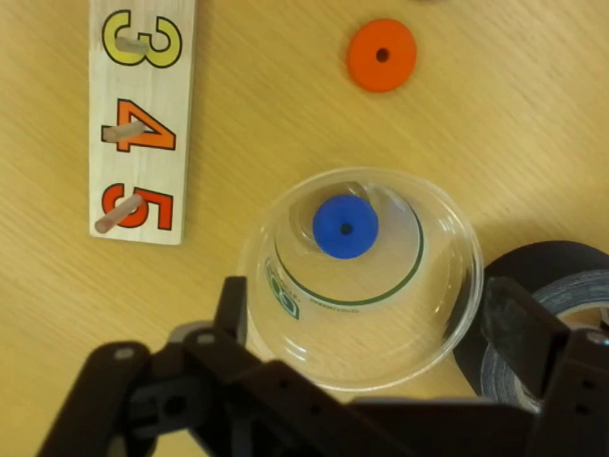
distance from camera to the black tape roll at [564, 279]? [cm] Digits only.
25.3
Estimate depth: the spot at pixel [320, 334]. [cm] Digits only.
30.6
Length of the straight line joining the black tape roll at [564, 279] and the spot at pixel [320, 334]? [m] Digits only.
0.144
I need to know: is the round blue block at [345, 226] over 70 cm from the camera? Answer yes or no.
no
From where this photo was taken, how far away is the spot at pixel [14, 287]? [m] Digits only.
0.286
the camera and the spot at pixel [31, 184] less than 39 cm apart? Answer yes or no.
yes
